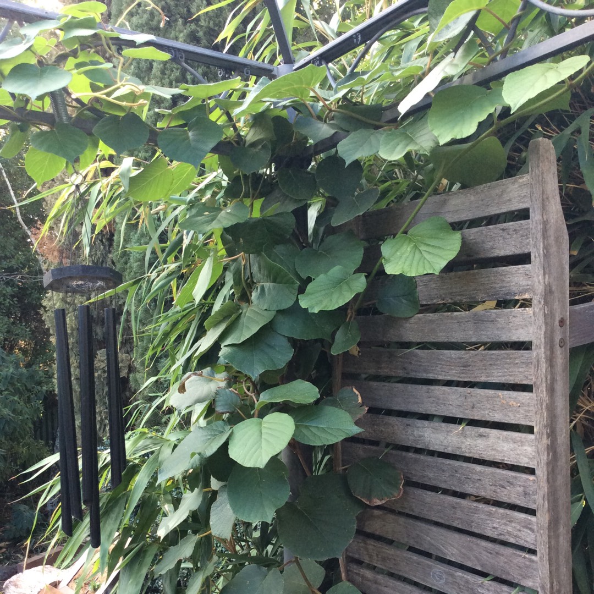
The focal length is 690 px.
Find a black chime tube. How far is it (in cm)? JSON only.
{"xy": [89, 423], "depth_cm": 142.2}
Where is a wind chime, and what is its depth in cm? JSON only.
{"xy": [88, 417], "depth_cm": 142.6}
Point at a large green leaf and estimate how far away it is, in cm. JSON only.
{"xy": [287, 87], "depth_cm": 128.3}
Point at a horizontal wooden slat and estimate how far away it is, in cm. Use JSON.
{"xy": [452, 473], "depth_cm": 133.2}
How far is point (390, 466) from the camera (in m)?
1.418
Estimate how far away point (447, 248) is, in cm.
123.9
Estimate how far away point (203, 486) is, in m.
1.527
